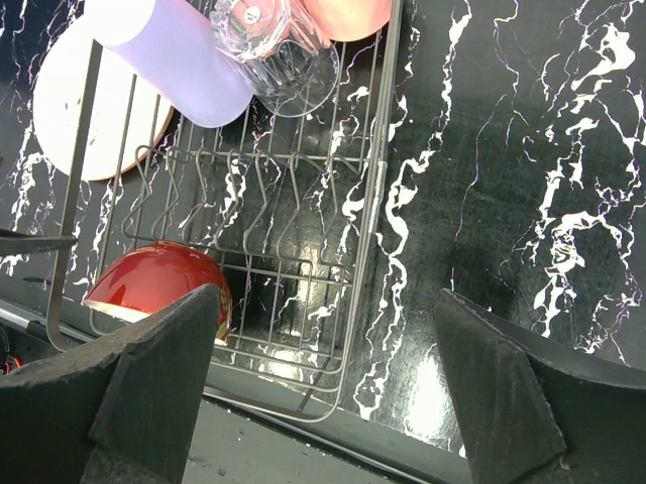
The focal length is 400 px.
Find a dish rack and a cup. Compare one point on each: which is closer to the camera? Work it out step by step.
Dish rack: pixel (275, 196), depth ≈ 39.0 cm
Cup: pixel (279, 49), depth ≈ 28.7 cm
Comparison: 28.7 < 39.0
Answer: cup
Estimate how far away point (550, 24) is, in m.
0.328
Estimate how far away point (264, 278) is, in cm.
38.6
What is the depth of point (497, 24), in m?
0.341
